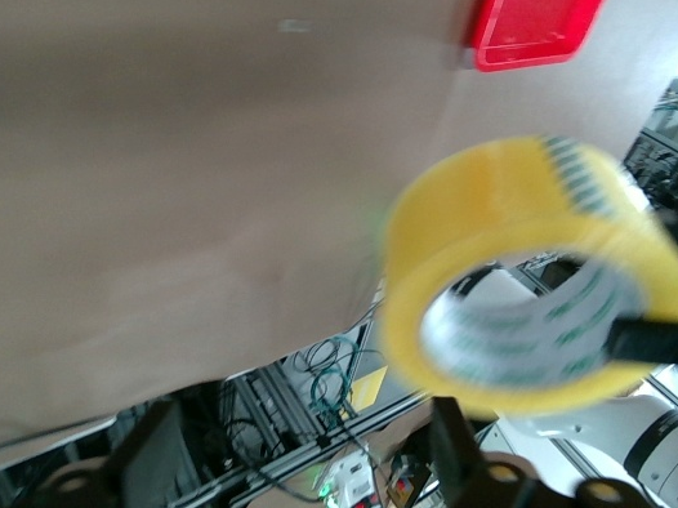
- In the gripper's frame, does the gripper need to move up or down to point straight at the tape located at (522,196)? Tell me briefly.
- Go up.
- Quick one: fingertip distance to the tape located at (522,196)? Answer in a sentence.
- The straight-line distance between the gripper tips and the tape is 16.5 centimetres.
